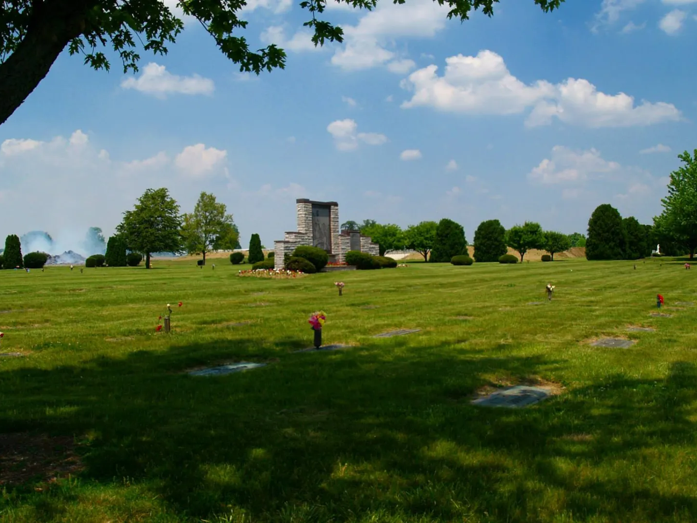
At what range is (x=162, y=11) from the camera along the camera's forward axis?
273 inches

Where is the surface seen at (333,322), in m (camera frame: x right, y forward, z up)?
(-0.36, 13.12, -1.48)

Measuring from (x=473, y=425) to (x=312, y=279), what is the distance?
83.3 feet

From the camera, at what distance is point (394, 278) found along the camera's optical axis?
31.0 metres

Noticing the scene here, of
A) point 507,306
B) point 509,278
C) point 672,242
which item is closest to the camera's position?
point 507,306

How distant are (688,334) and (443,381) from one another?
278 inches

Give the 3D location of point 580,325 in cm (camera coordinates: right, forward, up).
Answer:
(541, 1239, -150)

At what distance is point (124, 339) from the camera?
10.9 m

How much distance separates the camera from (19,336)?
440 inches

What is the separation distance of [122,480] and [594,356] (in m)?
7.37

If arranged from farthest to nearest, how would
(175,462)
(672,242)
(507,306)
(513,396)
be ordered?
(672,242) → (507,306) → (513,396) → (175,462)

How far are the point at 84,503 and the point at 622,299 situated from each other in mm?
18559

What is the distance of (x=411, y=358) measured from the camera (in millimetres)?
8725

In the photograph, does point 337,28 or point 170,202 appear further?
point 170,202

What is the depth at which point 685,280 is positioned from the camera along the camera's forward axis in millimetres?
28188

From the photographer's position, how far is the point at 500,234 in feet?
225

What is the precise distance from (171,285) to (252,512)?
24.1m

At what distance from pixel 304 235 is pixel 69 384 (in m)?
32.0

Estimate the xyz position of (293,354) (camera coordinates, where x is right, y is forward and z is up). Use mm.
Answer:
(-935, 9153, -1584)

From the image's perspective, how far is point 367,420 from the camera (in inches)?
215

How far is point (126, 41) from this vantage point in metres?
7.29

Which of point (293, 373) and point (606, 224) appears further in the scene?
point (606, 224)
